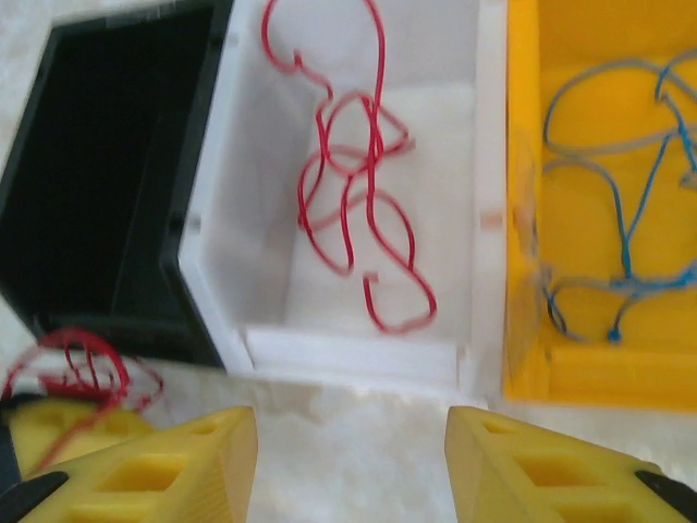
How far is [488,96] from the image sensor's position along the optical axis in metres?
0.147

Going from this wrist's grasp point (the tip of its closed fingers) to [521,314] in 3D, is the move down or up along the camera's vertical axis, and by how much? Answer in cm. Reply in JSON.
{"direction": "up", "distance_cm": 2.0}

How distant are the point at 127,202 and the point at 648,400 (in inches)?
11.65

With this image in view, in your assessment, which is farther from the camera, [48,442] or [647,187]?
[647,187]

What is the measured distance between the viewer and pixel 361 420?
207 millimetres

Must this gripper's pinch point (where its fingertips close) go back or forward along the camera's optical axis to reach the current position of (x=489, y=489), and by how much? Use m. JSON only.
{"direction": "back", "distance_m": 0.025}

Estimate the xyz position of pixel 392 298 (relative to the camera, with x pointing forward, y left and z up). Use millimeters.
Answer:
(217, -22, -16)

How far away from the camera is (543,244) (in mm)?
198

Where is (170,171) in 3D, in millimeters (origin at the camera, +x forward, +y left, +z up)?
(286, 119, 63)

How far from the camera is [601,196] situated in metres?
0.196

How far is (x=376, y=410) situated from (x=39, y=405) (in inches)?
5.61

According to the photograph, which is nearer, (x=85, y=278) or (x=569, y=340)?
(x=569, y=340)

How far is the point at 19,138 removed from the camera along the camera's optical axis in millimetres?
220

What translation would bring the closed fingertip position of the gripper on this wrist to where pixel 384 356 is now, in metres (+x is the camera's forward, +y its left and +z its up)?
(0.077, -0.014, -0.001)

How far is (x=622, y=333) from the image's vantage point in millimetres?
181

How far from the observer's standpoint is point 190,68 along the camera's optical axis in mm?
249

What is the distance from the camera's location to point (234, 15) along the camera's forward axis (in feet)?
0.642

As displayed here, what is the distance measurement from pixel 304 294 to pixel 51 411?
12.1 cm

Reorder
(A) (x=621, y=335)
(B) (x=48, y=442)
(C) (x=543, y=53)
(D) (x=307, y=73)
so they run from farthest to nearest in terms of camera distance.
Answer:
(D) (x=307, y=73) > (C) (x=543, y=53) > (A) (x=621, y=335) > (B) (x=48, y=442)

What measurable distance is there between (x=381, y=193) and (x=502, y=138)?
0.098 meters

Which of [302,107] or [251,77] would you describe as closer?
[251,77]

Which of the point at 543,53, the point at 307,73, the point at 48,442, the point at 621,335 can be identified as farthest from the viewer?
the point at 307,73

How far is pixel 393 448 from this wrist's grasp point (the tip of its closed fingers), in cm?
11.9

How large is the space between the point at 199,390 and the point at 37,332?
0.296 feet

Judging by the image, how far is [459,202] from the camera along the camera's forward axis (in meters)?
0.220

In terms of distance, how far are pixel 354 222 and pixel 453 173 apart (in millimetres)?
58

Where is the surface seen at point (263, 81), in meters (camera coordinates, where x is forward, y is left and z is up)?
(0.203, 0.041, 0.088)
